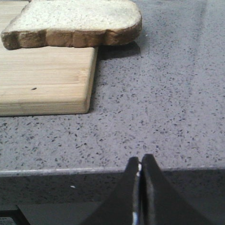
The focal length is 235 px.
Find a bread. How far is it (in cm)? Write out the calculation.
Pixel: (74, 21)
Edge pixels: (8, 25), (141, 21)
Size in pixels = √((141 - 8)² + (25 - 21)²) = 133 px
Actual size ≈ 13.8 cm
Depth = focal length · actual size / size in pixels = 235 · 13.8 / 133 = 24.4 cm
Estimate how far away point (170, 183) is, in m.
0.16
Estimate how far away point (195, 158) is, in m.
0.16
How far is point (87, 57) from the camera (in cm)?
23.2
